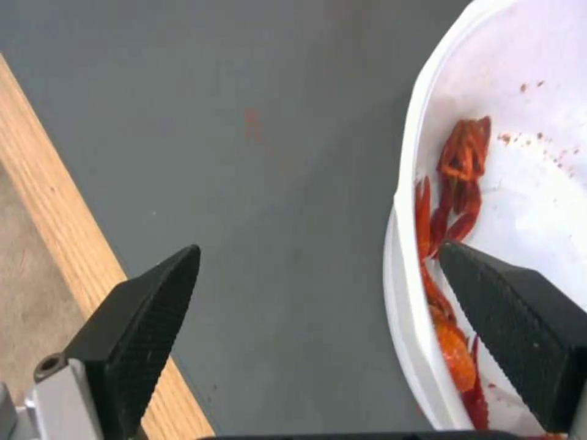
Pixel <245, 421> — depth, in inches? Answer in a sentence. Pixel <245, 421> has a depth from the camera of 7.2 in.
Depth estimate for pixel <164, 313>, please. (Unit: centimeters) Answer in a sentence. Seen from the camera, pixel <164, 313> lies at a depth of 9.5 cm.
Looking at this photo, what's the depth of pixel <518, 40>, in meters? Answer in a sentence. The estimated depth of pixel <518, 40> from the camera is 0.183 m.
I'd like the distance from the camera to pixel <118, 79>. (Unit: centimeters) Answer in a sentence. Looking through the camera, pixel <118, 79> is about 23.3 cm away.
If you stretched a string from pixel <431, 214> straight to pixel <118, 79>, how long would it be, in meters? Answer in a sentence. In the real scene, pixel <431, 214> and pixel <118, 79> are separated by 0.252 m, point to point.
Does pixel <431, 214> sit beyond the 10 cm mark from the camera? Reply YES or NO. YES
